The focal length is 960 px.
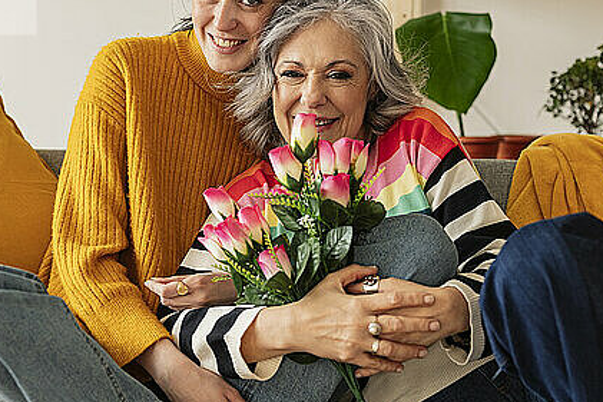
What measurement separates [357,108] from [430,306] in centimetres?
46

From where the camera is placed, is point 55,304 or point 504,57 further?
point 504,57

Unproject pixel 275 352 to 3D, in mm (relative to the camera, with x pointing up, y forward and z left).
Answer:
(-208, 1315, 35)

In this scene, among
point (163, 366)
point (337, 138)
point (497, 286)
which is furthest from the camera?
point (337, 138)

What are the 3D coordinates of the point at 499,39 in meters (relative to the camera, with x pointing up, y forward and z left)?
(0.51, 3.09, -0.62)

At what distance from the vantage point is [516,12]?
3.09 meters

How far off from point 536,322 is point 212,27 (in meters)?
0.88

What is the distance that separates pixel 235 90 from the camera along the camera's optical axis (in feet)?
5.89

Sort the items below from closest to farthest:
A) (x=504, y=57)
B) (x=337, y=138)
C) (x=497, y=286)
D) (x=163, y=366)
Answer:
1. (x=497, y=286)
2. (x=163, y=366)
3. (x=337, y=138)
4. (x=504, y=57)

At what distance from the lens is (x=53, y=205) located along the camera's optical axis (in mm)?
1746

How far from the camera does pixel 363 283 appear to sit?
1317 mm

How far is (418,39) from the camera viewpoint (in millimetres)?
2597

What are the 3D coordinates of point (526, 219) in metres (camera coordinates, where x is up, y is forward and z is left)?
(-0.03, 1.74, -0.40)

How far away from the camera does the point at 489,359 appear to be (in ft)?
4.62

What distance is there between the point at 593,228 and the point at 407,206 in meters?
0.47

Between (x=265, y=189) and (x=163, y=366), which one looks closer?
(x=163, y=366)

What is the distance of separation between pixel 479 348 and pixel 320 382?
0.73 ft

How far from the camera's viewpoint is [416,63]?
1931 millimetres

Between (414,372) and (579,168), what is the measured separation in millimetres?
574

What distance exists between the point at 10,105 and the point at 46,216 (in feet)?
5.17

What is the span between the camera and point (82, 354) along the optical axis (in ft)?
4.02

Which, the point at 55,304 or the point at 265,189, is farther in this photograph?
the point at 265,189

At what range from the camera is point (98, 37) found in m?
3.15
